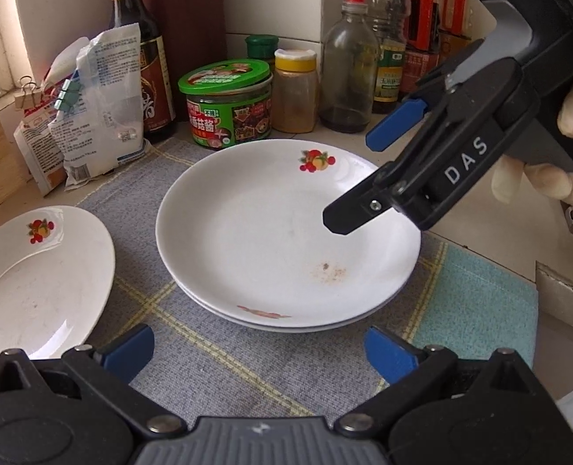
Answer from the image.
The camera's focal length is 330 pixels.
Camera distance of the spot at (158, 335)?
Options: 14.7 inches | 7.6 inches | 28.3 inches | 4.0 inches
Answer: 7.6 inches
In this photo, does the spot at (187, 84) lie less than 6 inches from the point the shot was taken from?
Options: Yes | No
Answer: No
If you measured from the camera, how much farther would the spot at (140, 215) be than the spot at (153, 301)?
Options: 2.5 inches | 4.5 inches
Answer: 2.5 inches
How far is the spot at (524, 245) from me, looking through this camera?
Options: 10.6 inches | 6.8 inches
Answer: 10.6 inches
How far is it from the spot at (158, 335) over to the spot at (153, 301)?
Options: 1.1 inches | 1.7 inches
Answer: 1.1 inches
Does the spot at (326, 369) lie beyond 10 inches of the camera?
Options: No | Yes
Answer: No
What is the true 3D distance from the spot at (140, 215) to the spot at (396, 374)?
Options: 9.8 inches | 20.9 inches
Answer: 9.8 inches
